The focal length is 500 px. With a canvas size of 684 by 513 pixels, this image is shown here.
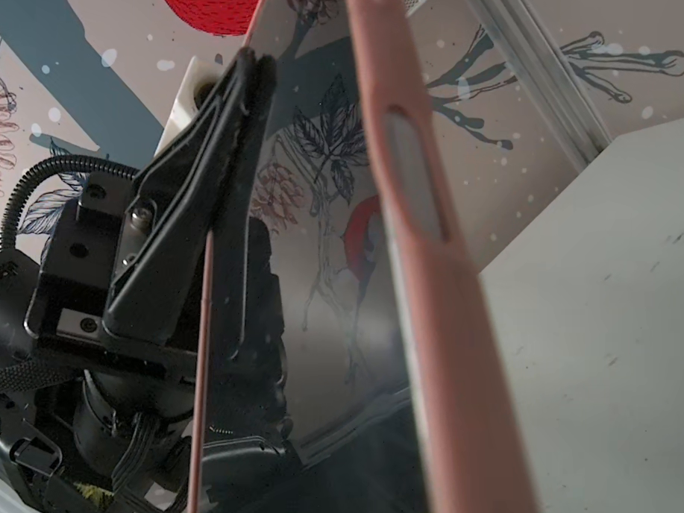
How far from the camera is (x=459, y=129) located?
2.726 ft

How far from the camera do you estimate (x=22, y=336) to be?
20.7cm

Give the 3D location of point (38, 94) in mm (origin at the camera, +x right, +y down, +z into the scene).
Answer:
(-404, -205, 625)

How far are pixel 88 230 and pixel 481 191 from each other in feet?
2.41

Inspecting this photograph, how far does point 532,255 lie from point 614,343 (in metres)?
0.23

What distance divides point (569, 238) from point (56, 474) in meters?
0.62

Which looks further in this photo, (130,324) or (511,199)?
(511,199)

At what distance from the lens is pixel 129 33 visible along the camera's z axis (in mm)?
668

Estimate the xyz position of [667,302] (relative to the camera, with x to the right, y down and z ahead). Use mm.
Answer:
(262, 41, 495)

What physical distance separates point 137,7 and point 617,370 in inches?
26.39

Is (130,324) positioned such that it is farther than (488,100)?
No

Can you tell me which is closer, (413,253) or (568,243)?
(413,253)

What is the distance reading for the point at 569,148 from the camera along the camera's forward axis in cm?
88.0

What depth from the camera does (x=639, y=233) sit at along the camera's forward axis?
60.5 cm

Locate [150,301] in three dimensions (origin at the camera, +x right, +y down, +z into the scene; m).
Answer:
(-0.058, 0.013, 0.142)

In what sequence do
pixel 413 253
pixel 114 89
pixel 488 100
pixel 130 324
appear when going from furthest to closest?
1. pixel 488 100
2. pixel 114 89
3. pixel 130 324
4. pixel 413 253

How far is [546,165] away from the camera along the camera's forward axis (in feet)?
2.87

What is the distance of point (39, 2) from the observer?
62.8 centimetres

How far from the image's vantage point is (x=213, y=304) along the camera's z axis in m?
0.12

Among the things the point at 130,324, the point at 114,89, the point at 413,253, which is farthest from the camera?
the point at 114,89

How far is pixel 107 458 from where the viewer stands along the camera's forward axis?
0.688ft

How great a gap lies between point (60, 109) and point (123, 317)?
0.62 meters

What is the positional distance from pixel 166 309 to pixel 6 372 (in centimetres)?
12.4
